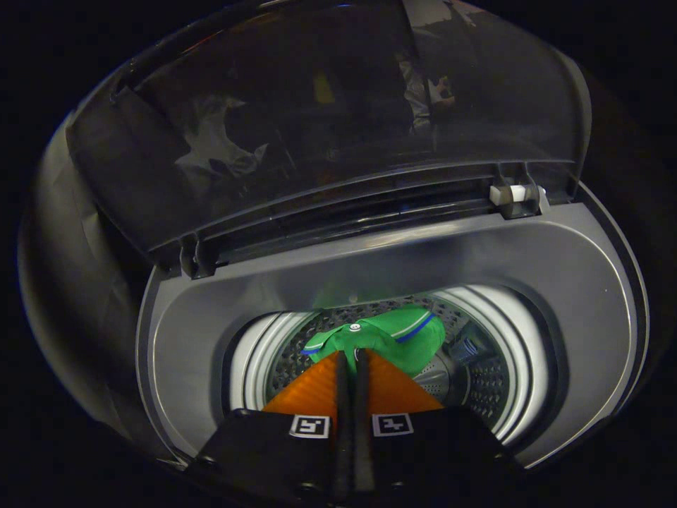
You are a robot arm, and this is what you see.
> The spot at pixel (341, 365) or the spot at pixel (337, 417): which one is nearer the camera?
the spot at pixel (337, 417)
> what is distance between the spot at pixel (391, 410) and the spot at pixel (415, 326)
approx. 94 mm
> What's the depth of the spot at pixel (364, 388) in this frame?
approx. 91 mm
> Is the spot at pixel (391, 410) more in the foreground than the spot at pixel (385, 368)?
yep
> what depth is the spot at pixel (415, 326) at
approx. 156 mm
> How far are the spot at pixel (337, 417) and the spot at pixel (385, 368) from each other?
approx. 50 mm
